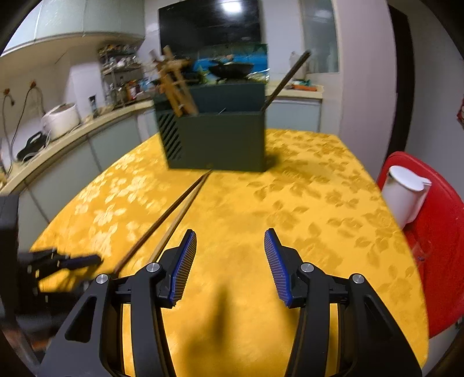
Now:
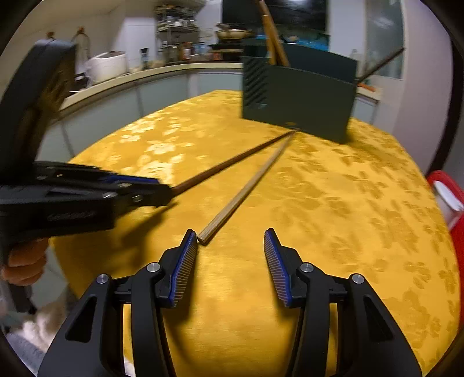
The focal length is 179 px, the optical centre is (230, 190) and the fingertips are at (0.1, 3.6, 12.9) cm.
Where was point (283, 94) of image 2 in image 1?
[195, 141]
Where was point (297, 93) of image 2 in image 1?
[207, 138]
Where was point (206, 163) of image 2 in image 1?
[133, 231]
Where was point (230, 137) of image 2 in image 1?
[154, 197]
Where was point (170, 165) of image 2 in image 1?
[109, 235]
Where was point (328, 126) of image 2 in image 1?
[243, 160]
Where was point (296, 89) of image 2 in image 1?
[205, 134]
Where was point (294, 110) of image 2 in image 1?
[208, 153]
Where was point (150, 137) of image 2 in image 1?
[95, 206]
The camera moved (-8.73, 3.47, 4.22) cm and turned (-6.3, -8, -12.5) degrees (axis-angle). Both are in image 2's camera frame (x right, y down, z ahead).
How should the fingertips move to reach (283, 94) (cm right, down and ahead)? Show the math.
Same point in image 1: (195, 141)
Lens distortion: too large to triangulate
Depth by eye ≈ 26.6 cm
Right of the camera ≈ 9.1 cm
Down from the camera ≈ -16.6 cm
From the fingertips = (right, down, depth) − fingertips = (9.1, -16.6, 26.6) − (0.1, 3.6, 12.9) = (9.0, -20.2, 13.7) cm
Is that point where the fingertips would close? no
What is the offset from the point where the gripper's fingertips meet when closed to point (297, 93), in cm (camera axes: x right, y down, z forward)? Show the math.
Same point in image 1: (207, 138)
Lens distortion: too large to triangulate
Depth by eye ≈ 25.2 cm
Right of the camera ≈ 11.3 cm
Down from the camera ≈ -16.2 cm
From the fingertips = (right, down, depth) − fingertips = (11.3, -16.2, 25.2) − (0.1, 3.6, 12.9) = (11.2, -19.8, 12.3) cm
Is that point where the fingertips would close? no
